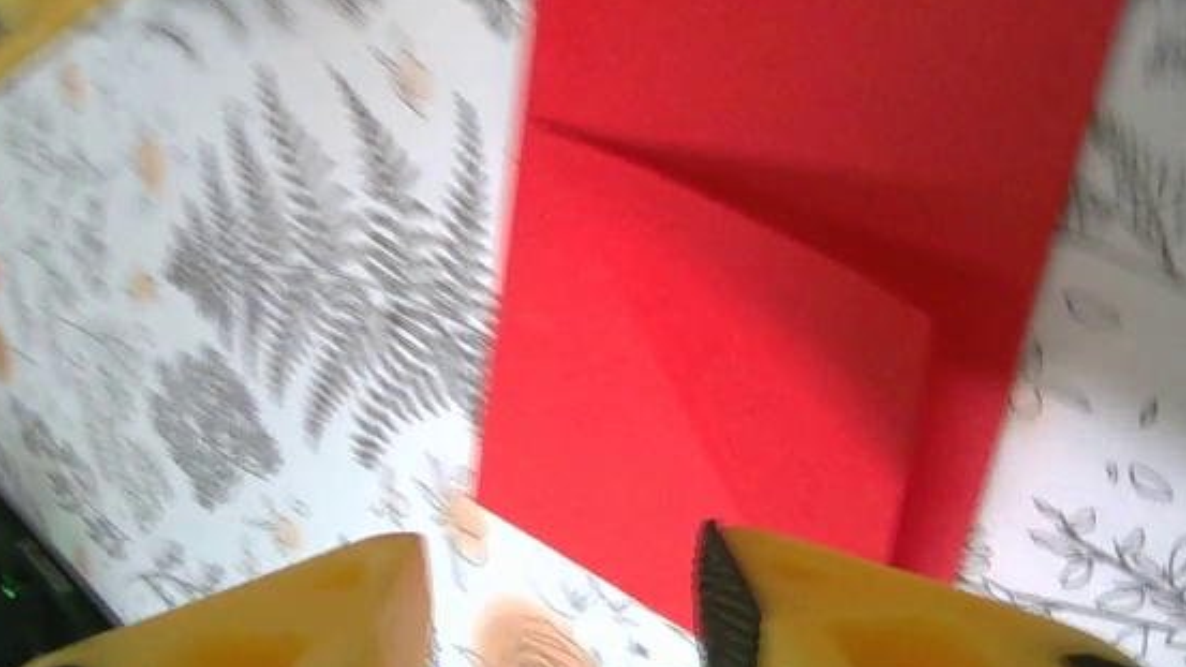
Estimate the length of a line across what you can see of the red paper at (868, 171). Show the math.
True span ≈ 9.4 cm
Endpoints: (525, 128), (1067, 196)
Apparent span = √((1067 − 525)² + (196 − 128)²) = 546 px
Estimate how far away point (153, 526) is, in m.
0.301
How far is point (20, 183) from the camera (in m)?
0.331
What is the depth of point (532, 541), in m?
0.182
